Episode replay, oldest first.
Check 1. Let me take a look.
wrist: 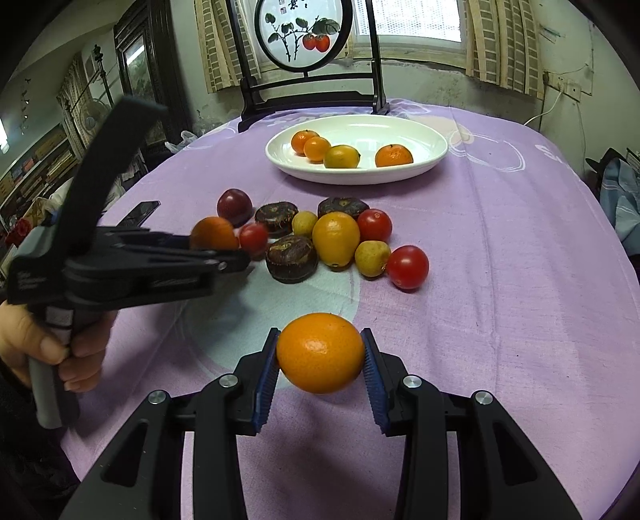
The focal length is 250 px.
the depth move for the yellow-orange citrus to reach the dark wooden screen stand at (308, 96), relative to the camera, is farther
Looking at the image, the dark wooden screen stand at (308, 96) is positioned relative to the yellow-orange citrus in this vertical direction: up.
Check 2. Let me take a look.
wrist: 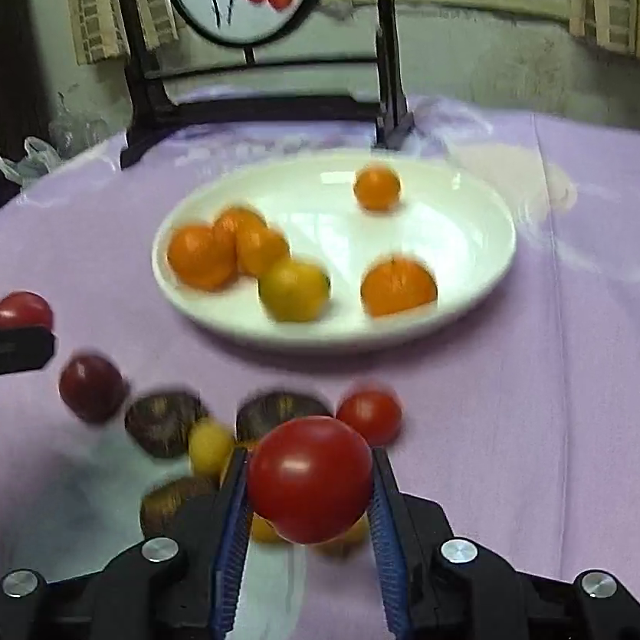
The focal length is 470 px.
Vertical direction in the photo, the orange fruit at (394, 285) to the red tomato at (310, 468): down.
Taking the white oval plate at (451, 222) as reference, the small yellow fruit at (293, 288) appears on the left side in the photo.
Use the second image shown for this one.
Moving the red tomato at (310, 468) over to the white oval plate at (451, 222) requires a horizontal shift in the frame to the right.
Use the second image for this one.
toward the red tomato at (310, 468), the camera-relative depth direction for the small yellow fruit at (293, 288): closer
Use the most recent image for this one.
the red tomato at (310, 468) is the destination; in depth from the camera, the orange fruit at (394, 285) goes closer
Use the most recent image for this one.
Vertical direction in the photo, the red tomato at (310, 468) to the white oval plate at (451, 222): up.
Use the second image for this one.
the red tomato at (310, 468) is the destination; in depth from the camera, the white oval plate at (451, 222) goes closer
